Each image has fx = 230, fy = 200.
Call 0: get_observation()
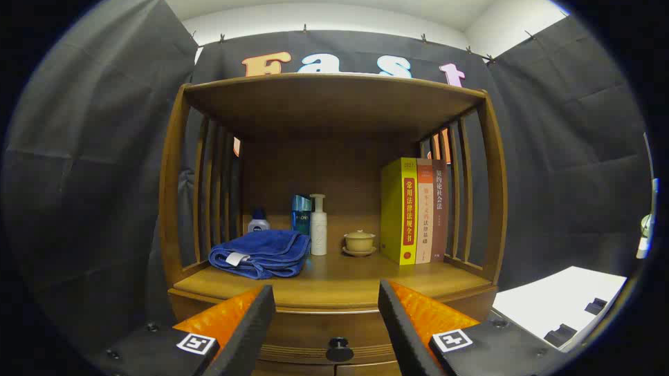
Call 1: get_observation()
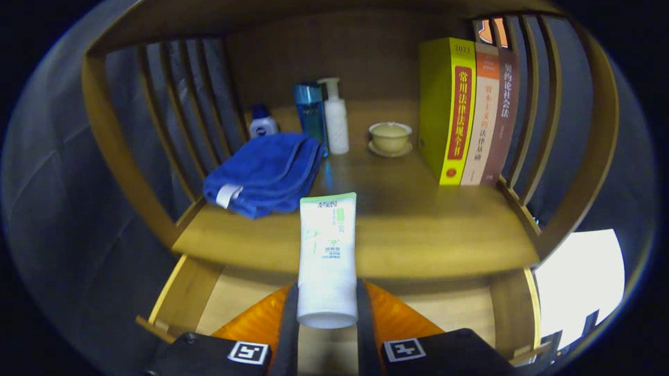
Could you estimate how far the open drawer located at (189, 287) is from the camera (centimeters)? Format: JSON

{"result_cm": 28.6}

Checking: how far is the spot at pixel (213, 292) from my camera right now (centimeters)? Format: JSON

{"result_cm": 33.8}

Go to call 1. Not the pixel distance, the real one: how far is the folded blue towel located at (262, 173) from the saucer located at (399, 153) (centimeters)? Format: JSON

{"result_cm": 26.5}

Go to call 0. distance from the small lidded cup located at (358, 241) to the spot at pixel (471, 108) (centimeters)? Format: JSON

{"result_cm": 45.8}

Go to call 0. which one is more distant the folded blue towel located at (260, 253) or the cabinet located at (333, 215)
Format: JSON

{"result": "cabinet"}

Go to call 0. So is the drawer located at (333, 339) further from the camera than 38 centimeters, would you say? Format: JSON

{"result": false}

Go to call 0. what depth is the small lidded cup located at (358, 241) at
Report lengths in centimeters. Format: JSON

{"result_cm": 56.6}

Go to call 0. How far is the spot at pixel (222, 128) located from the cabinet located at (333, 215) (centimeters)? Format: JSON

{"result_cm": 42.2}

